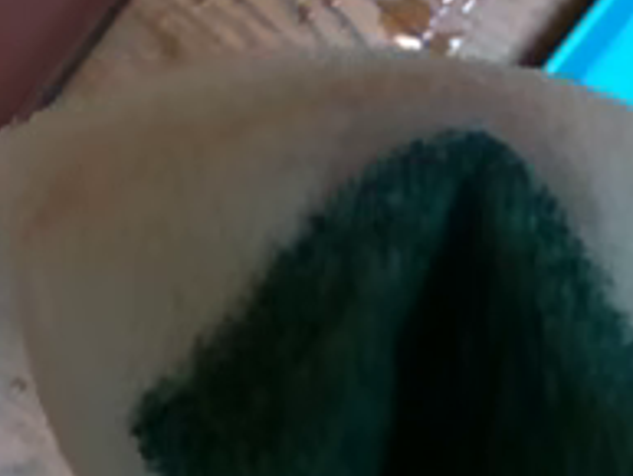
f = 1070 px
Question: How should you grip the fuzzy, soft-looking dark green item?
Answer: Pinch it gently but securely.

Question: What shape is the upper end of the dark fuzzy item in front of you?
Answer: It narrows upward to a rounded peak.

Question: distance from camera to the point at <408, 215>? (in centimeters) Number only.
Answer: 6.0

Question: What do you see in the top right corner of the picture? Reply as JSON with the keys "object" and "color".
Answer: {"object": "part of an unidentified flat-looking item", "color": "bright blue"}

